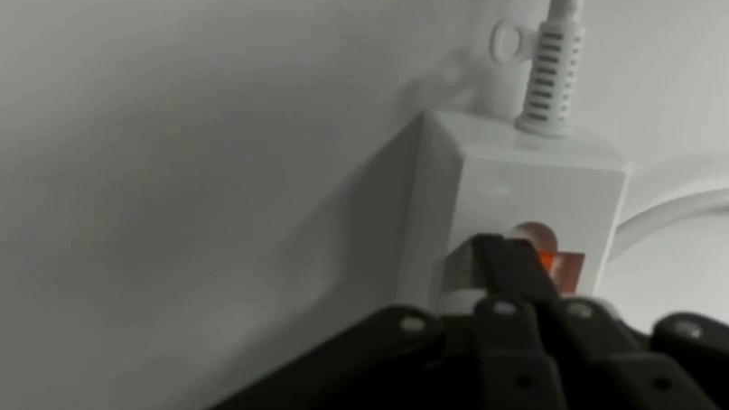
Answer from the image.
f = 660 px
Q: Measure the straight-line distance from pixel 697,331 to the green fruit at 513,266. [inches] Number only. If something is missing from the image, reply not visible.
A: not visible
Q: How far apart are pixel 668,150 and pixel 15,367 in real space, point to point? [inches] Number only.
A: 8.8
